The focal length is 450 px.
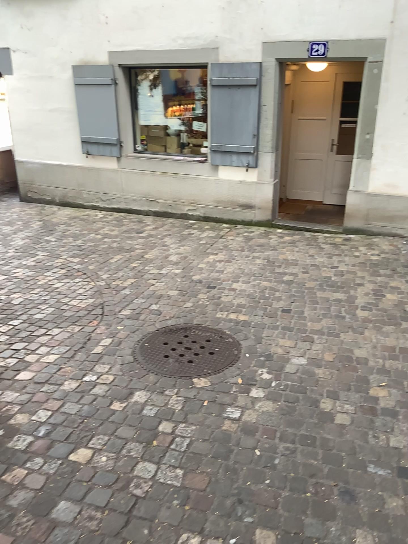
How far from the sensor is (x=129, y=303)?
12.7ft

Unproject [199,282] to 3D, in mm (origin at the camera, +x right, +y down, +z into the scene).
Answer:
(-32, 156, 4262)

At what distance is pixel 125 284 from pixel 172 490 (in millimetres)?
2554

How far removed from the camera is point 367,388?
8.50ft

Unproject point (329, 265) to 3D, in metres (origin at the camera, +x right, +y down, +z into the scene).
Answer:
(1.27, 0.00, 4.56)

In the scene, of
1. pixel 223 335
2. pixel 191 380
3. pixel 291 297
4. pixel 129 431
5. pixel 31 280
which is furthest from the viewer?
pixel 31 280

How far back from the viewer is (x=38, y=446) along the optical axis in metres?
2.21

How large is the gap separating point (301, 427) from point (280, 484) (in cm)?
41

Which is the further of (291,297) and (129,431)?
(291,297)

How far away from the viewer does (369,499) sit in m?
1.85

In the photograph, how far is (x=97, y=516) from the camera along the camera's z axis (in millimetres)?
1810

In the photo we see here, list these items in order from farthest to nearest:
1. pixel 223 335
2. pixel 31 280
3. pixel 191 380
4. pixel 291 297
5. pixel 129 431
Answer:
pixel 31 280
pixel 291 297
pixel 223 335
pixel 191 380
pixel 129 431

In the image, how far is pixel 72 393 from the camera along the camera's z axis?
8.64 ft

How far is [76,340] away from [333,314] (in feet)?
6.44

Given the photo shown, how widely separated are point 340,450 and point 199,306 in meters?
1.86

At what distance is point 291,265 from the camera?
4.60 meters

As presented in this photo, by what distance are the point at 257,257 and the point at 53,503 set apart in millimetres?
3438

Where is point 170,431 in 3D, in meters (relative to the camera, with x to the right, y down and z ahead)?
(-0.17, 0.84, 2.29)

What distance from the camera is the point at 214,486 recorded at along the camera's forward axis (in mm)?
1936

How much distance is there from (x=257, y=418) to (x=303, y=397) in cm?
33

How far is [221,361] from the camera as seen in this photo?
2951mm

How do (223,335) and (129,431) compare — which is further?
(223,335)
